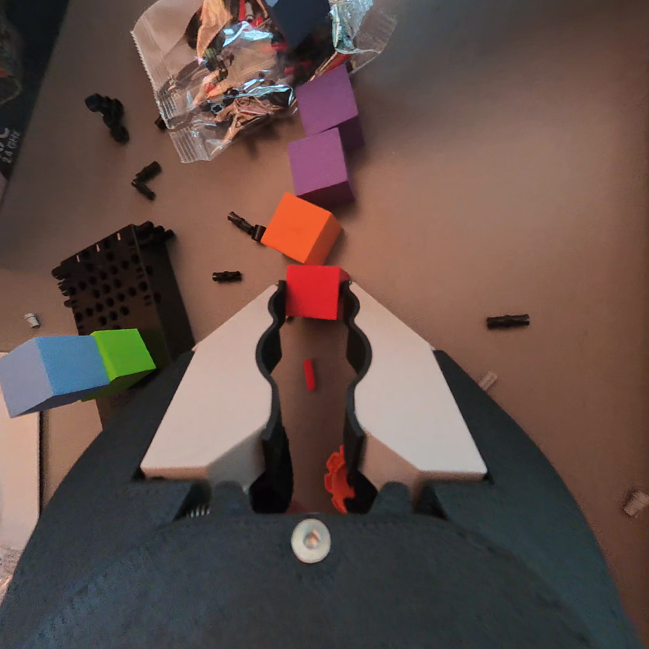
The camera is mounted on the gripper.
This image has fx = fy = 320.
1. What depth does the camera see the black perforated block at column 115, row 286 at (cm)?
approximately 17.4 cm
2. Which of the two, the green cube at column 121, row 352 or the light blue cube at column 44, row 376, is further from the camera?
the green cube
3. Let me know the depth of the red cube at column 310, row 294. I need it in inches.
approximately 5.7 in
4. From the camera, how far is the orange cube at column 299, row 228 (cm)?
approximately 14.5 cm
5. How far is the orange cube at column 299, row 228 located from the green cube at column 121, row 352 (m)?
approximately 0.106 m
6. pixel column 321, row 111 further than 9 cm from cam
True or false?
true
